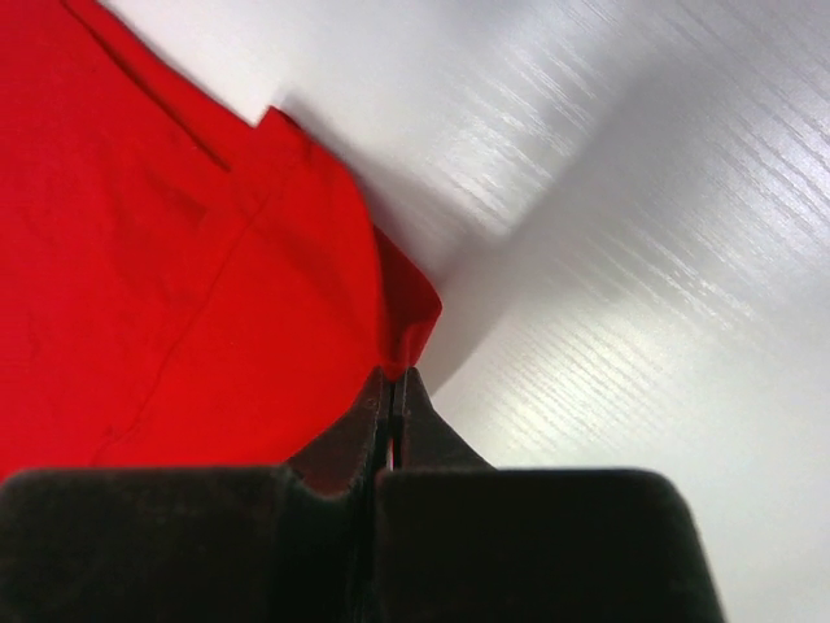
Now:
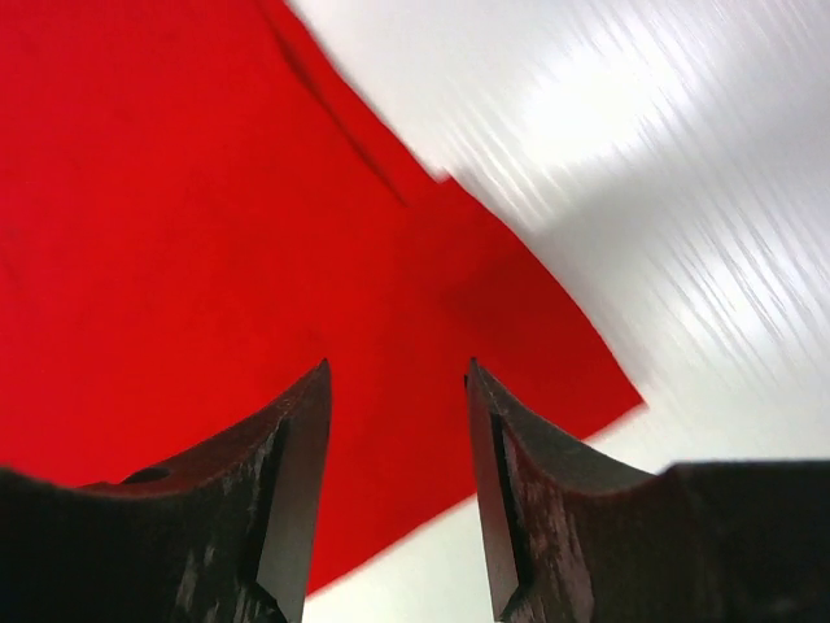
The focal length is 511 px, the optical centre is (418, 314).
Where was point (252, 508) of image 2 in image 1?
on the gripper
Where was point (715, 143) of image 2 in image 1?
[793, 234]
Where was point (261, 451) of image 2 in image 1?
on the gripper
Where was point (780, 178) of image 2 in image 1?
out of view
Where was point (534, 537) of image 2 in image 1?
on the gripper
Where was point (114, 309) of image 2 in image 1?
hidden
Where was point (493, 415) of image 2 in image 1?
on the gripper
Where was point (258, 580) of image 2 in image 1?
on the gripper
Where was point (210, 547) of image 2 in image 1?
on the gripper
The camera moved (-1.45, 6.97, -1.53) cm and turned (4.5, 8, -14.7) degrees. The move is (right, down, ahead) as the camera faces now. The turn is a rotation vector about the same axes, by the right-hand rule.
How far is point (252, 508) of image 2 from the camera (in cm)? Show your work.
Same point in image 1: it moves with the camera, so can't triangulate
Estimated depth ≈ 8.0 cm
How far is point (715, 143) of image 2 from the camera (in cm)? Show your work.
Same point in image 1: (793, 234)
Lens distortion: small
Without the rotation = (793, 234) rotated by (-4.5, -8, 14.7) degrees = (695, 360)
Parallax in y = 360 - 143 = 217 px
Pixels from centre = 360 - 314 = 46 px
Depth = (focal length * move down - pixels from centre * move ahead) / parallax = (511 * 6.97 - 46 * (-1.53)) / 217 = (3561.67 - (-70.38)) / 217 = 3632.05 / 217 = 16.7 cm
